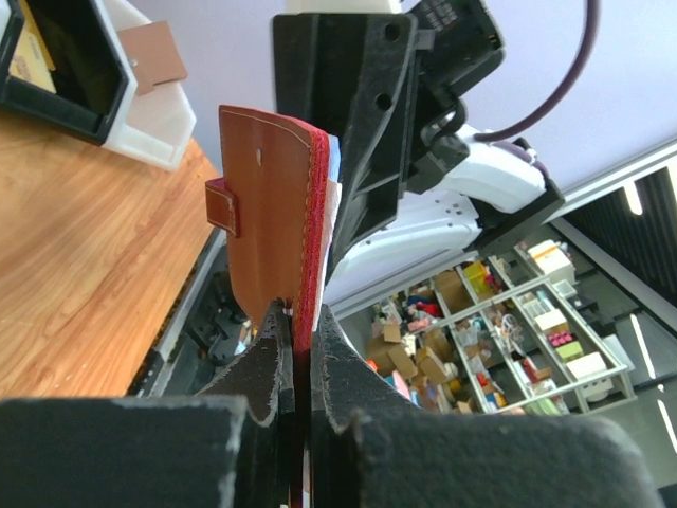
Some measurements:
depth from camera for the card holder at x=272, y=217
In meters, please. Number only. -> 0.129
Which would the camera see as farther away: point x=313, y=229 or point x=125, y=260? -> point x=125, y=260
Tell me the distance from the viewpoint to point x=675, y=483. In meters, please. Number only. -> 3.494
I'd like to know the distance between the card holder at x=272, y=217 and point x=216, y=374. In meters, please. Number only. -> 0.358
between point x=354, y=183 and point x=78, y=286 which is further from camera -> point x=78, y=286
Point x=216, y=374 closer than point x=552, y=47? (Y/N) -> Y
